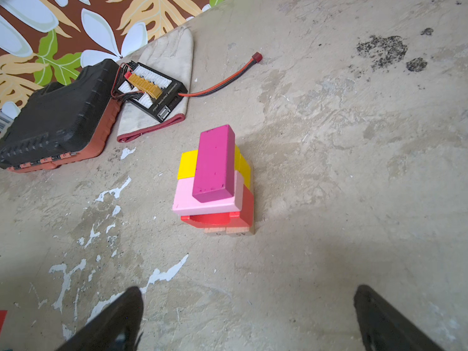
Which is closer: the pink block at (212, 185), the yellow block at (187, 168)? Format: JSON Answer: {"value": "pink block"}
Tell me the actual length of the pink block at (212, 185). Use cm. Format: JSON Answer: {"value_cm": 6.1}
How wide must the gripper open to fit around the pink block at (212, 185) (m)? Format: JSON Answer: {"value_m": 0.031}
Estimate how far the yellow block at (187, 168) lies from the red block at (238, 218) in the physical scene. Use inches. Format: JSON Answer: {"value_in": 2.6}
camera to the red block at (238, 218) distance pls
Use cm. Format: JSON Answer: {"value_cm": 18.0}
